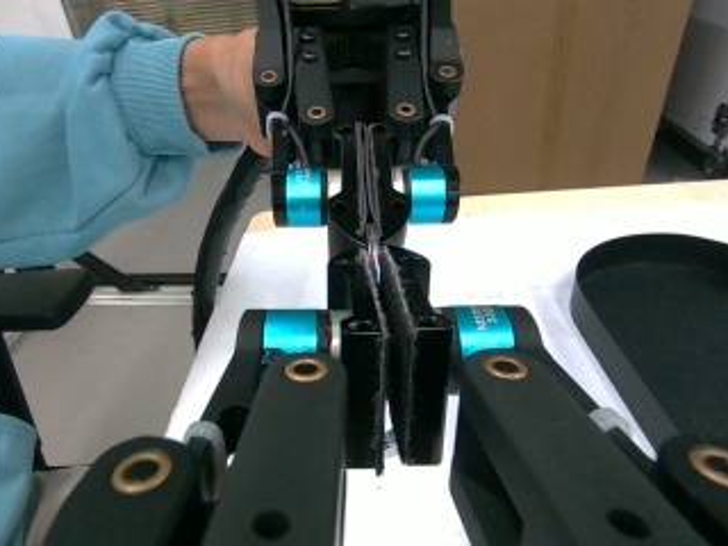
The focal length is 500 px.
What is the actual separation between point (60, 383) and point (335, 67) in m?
1.576

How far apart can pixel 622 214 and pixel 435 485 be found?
1.242 ft

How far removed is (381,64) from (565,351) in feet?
0.882

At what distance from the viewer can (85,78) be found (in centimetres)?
27.8

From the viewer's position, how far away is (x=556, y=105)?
1.791 m

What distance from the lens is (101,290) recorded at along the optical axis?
1814 millimetres

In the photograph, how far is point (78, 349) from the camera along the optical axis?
5.029ft

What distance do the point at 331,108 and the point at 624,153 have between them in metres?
2.017

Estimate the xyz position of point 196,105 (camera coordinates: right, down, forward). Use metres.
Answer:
(-0.097, -0.097, 0.277)

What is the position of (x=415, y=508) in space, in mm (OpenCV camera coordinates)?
(27, 128, 270)

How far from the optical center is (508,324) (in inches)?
3.69

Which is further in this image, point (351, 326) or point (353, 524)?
point (353, 524)

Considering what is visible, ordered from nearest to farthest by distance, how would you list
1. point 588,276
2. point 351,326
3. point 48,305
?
point 351,326 → point 588,276 → point 48,305

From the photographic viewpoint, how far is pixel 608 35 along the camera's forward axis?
166.5 cm

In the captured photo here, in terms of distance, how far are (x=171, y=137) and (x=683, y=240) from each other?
15.95 inches

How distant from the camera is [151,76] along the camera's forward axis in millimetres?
276

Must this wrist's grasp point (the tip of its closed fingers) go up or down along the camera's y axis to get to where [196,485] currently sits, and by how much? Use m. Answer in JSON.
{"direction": "down", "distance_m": 0.017}

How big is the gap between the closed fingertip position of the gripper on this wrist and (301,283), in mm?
352

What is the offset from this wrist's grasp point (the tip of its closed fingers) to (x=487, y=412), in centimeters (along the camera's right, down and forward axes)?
(1.6, 1.1, -4.9)

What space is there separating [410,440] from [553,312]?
1.134 ft

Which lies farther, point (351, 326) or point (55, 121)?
point (55, 121)

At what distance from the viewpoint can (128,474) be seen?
0.053m

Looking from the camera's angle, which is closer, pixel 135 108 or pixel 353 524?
pixel 353 524

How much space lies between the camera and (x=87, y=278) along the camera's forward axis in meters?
0.509

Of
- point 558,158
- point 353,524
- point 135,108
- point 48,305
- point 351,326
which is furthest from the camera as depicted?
point 558,158

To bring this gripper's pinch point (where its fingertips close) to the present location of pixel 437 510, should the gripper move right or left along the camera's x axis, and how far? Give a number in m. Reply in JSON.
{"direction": "right", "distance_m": 0.040}

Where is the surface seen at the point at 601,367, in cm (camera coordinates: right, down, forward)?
(16.1, 6.4, 35.0)
